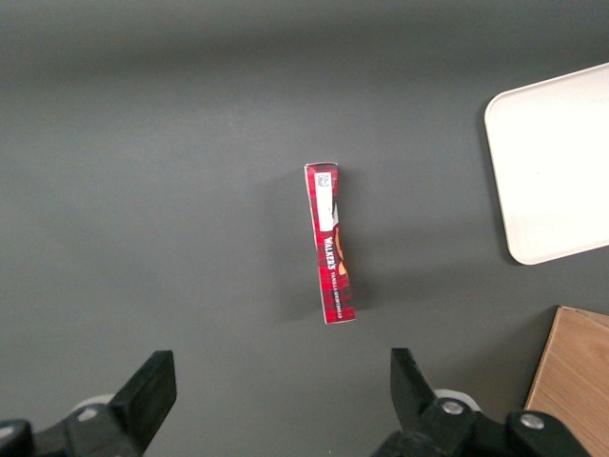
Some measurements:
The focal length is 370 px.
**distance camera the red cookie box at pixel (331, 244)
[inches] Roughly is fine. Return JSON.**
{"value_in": 18}

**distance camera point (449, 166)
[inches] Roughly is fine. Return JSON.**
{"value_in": 22}

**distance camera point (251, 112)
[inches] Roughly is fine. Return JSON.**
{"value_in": 22}

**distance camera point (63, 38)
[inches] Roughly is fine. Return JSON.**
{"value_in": 21}

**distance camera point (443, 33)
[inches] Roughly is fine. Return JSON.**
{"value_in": 21}

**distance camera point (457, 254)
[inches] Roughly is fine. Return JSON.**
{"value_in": 23}

